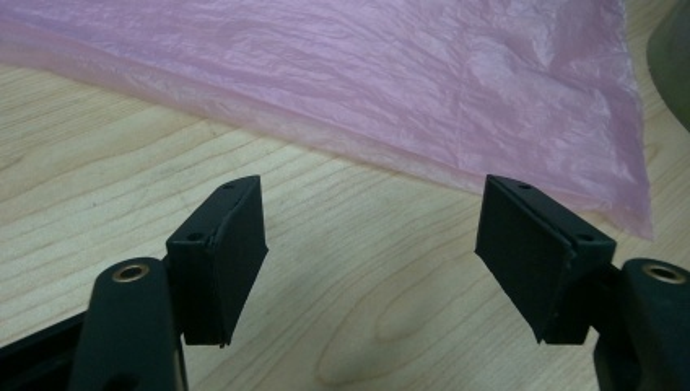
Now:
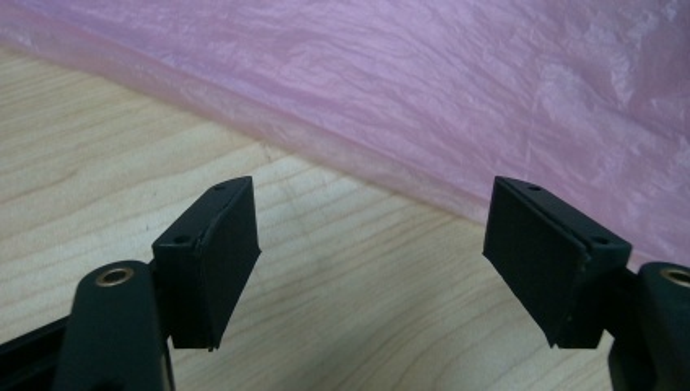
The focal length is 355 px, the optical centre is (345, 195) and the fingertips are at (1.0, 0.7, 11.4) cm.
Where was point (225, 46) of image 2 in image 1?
[170, 38]
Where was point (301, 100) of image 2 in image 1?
[243, 78]
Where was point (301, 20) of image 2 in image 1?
[243, 11]
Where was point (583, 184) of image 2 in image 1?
[511, 137]
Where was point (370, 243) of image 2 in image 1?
[311, 203]
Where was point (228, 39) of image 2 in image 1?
[173, 31]
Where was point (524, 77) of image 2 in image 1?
[454, 48]
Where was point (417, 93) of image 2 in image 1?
[353, 68]
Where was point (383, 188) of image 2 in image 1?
[323, 152]
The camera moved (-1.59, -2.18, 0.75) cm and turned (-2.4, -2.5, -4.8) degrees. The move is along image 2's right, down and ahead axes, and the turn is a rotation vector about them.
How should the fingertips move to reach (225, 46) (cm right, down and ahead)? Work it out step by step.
In image 1: (170, 38)
Lens distortion: small
With the camera's turn undone = (170, 38) rotated by (2.4, 2.5, 4.8) degrees = (200, 10)
Parallax in y = 10 − 46 = -36 px
Pixels from centre = 10 − 195 = -185 px
Depth = (focal length × move down − pixels from centre × move ahead) ÷ parallax = (355 × (-2.18) − (-185) × 0.75) ÷ (-36) = (-773.9 − (-138.75)) ÷ (-36) = -635.15 ÷ (-36) = 17.6 cm
Right of the camera = (x − centre x) × depth ÷ focal length = (225 − 345) × 17.6 ÷ 355 = -5.9 cm
Down from the camera = (y − centre y) × depth ÷ focal length = (46 − 195) × 17.6 ÷ 355 = -7.4 cm
From the fingertips = (right, down, depth) − fingertips = (-5.9, -7.4, 17.6) − (1.0, 0.7, 11.4) = (-6.9, -8.1, 6.2) cm
Between the fingers? no
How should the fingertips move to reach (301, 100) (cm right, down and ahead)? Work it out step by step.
In image 1: (243, 78)
Lens distortion: small
With the camera's turn undone = (243, 78) rotated by (2.4, 2.5, 4.8) degrees = (269, 55)
Parallax in y = 55 − 100 = -45 px
Pixels from centre = 55 − 195 = -140 px
Depth = (focal length × move down − pixels from centre × move ahead) ÷ parallax = (355 × (-2.18) − (-140) × 0.75) ÷ (-45) = (-773.9 − (-105)) ÷ (-45) = -668.9 ÷ (-45) = 14.9 cm
Right of the camera = (x − centre x) × depth ÷ focal length = (301 − 345) × 14.9 ÷ 355 = -1.8 cm
Down from the camera = (y − centre y) × depth ÷ focal length = (100 − 195) × 14.9 ÷ 355 = -4.0 cm
From the fingertips = (right, down, depth) − fingertips = (-1.8, -4.0, 14.9) − (1.0, 0.7, 11.4) = (-2.8, -4.7, 3.5) cm
Between the fingers? no
